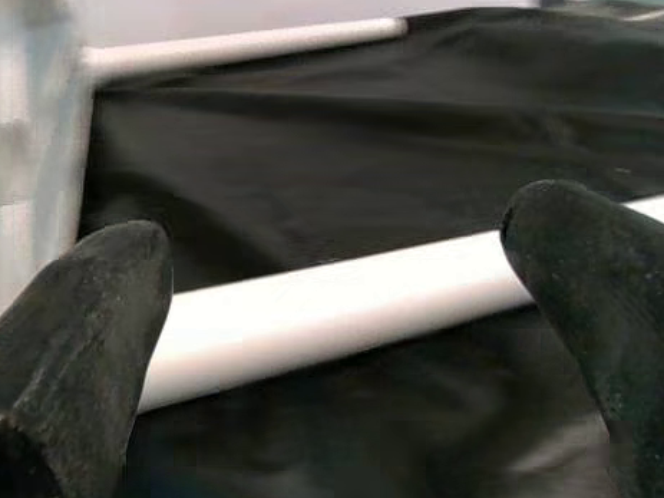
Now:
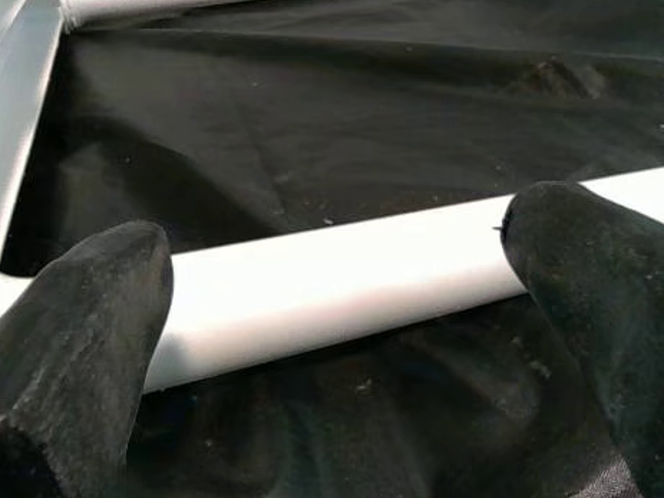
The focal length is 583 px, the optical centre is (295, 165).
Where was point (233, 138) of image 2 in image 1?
[247, 189]
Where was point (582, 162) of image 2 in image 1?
hidden
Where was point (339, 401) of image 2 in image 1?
[344, 401]
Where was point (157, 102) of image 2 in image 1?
[177, 158]
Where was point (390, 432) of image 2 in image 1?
[385, 424]
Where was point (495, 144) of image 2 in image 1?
[475, 190]
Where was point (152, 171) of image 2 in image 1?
[179, 220]
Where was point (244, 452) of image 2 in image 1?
[271, 441]
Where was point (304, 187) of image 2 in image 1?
[311, 231]
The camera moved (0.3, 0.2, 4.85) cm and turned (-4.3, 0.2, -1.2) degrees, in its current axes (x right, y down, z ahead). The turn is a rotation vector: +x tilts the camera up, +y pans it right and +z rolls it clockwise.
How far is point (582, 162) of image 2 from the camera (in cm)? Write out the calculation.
Match in image 1: hidden, so can't triangulate
Estimated depth ≈ 28.6 cm
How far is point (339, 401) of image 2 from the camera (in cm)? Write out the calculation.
Match in image 1: (344, 401)
Lens distortion: small
With the camera's turn undone = (344, 401) rotated by (4.3, -0.2, 1.2) degrees = (336, 352)
Parallax in y = 352 − 401 = -49 px
Pixels from centre = 352 − 165 = 187 px
Depth = (focal length × move down − pixels from centre × move ahead) / parallax = (583 × 0.2 − 187 × 4.85) / (-49) = (116.6 − 906.95) / (-49) = -790.35 / (-49) = 16.1 cm
